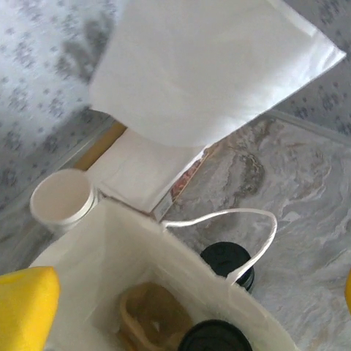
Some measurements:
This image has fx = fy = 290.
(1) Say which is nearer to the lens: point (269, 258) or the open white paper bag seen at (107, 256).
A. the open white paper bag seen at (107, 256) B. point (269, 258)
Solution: A
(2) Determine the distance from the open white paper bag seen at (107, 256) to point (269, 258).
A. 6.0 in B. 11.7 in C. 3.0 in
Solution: B
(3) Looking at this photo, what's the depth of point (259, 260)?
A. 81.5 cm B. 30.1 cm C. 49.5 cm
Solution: C
